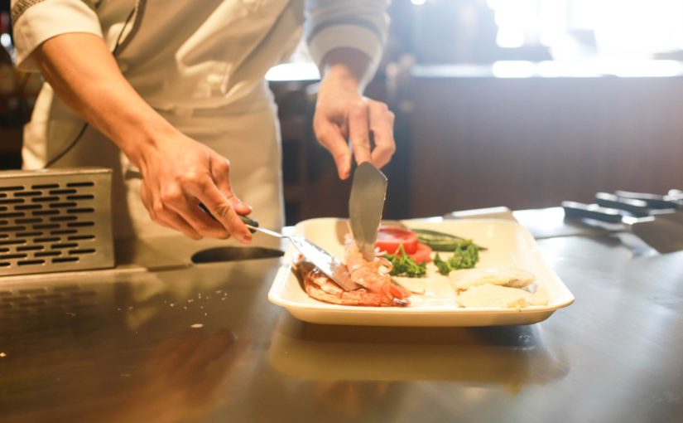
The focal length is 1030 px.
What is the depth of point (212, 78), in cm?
145.1
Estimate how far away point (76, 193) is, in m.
1.237
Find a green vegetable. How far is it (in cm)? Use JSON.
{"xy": [440, 240], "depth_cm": 134.6}
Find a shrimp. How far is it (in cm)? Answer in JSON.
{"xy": [359, 275], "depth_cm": 108.4}
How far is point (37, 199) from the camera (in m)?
1.223
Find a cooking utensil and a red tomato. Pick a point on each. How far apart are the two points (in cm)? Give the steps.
Cooking utensil: at (307, 253), depth ≈ 113.8 cm
Red tomato: at (396, 239), depth ≈ 130.5 cm
Offset in the image plane ≈ 10.8 cm
Depth offset = 130.5 - 113.8 = 16.7 cm
Straight-line distance = √(offset in the image plane² + depth offset²) = √(10.8² + 16.7²) = 19.9 cm
